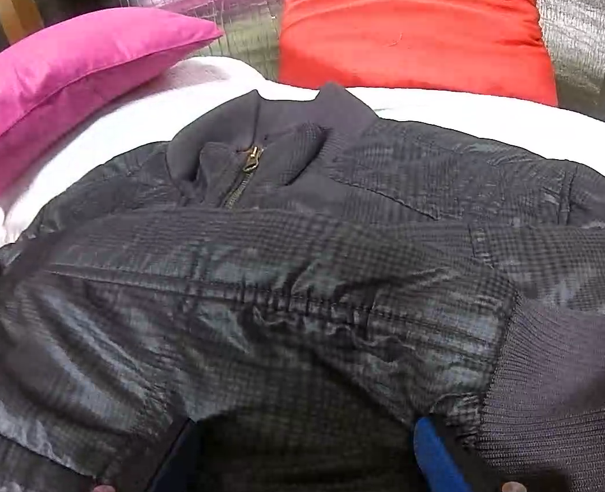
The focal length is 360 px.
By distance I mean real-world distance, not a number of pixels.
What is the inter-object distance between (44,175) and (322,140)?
0.966 ft

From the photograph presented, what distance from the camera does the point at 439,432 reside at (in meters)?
0.087

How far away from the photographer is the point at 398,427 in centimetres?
10.0

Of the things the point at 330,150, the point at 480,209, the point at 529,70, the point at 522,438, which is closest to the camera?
the point at 522,438

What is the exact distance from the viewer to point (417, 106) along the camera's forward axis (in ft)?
1.033

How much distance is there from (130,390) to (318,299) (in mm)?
78

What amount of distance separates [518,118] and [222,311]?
333 millimetres

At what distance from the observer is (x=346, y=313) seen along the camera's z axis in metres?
0.113

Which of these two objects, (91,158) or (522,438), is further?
(91,158)

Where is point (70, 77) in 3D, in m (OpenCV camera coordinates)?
(-0.199, -0.164, 0.240)

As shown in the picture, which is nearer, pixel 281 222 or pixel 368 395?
pixel 368 395

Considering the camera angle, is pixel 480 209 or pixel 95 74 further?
pixel 95 74

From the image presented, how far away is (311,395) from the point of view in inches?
4.14

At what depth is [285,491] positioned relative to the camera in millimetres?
87

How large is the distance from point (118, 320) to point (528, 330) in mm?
157

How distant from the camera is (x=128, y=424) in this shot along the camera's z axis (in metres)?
0.104

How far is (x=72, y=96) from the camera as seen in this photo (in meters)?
0.257

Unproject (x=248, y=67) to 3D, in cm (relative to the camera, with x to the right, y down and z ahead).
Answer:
(-6.6, -23.3, 41.1)

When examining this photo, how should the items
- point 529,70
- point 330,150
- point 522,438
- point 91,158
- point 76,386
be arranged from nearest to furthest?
1. point 522,438
2. point 76,386
3. point 330,150
4. point 91,158
5. point 529,70

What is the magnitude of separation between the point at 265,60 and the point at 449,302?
0.723 meters

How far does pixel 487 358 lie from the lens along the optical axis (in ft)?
0.332

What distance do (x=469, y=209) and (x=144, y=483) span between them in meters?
0.181

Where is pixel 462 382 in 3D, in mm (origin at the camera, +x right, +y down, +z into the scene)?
(52, 42, 100)
